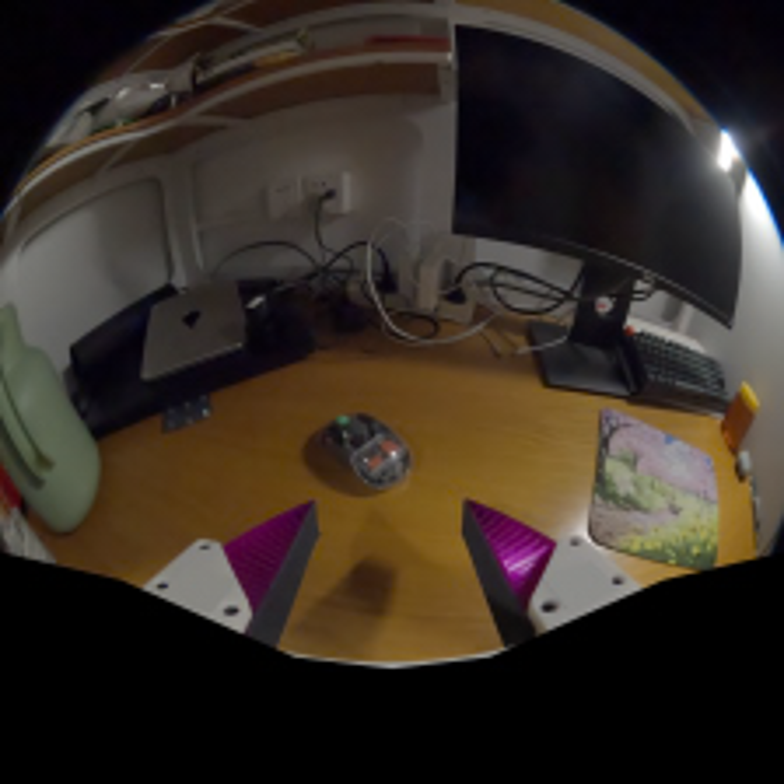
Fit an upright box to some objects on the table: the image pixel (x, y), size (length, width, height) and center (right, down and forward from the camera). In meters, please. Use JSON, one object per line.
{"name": "transparent computer mouse", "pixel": [362, 442], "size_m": [0.085, 0.051, 0.031], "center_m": [-0.024, 0.058, 0.286]}

